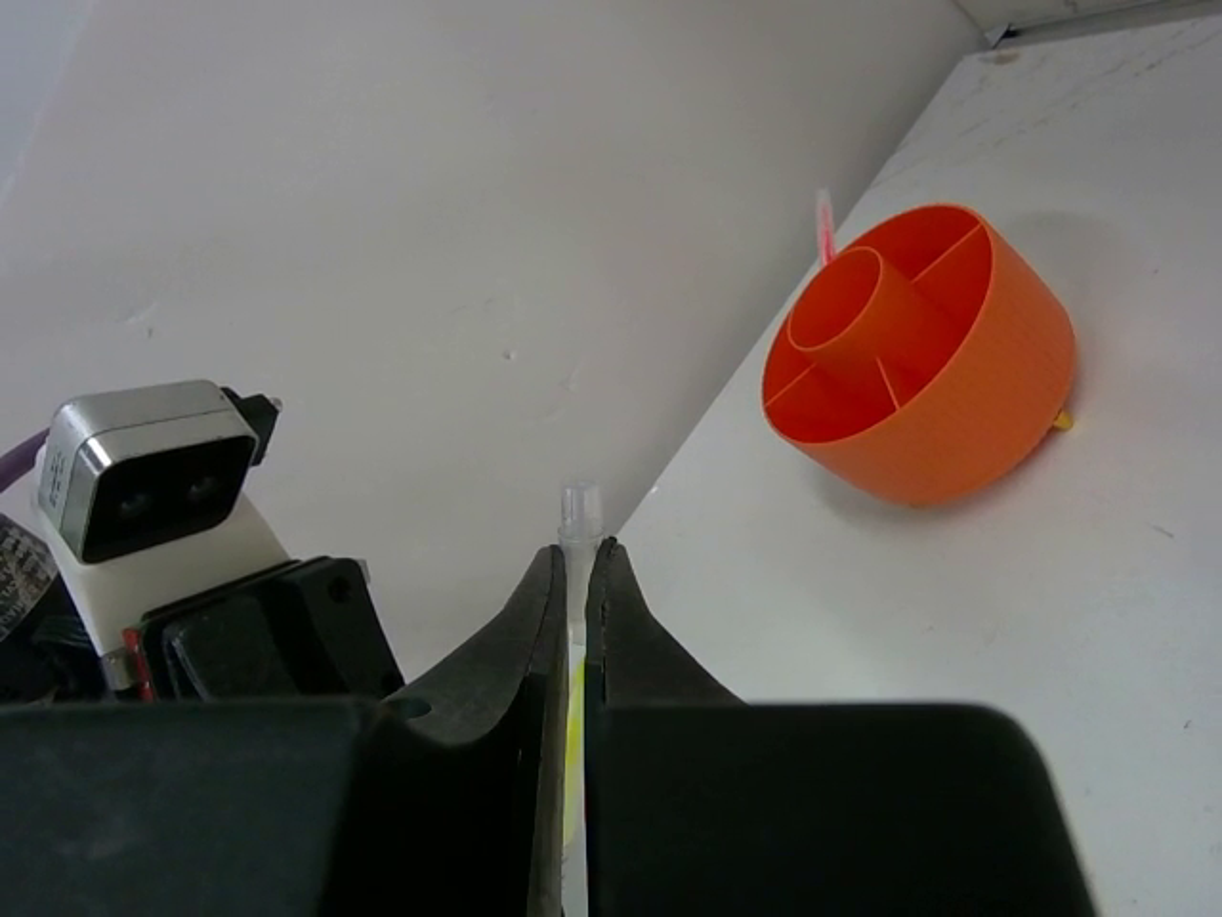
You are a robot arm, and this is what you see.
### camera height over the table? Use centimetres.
32.9 cm

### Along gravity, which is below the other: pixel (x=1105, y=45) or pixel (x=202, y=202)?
pixel (x=1105, y=45)

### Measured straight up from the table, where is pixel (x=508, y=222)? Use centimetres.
23.2 cm

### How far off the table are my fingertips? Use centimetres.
26.2 cm

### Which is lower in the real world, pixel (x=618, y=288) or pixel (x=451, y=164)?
pixel (x=618, y=288)

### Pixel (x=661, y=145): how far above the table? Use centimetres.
16.1 cm

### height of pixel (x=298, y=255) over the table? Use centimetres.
35.5 cm

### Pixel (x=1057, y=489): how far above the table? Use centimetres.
0.0 cm

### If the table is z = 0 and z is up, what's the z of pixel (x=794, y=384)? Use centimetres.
9.7 cm

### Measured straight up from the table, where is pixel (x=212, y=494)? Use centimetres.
32.6 cm

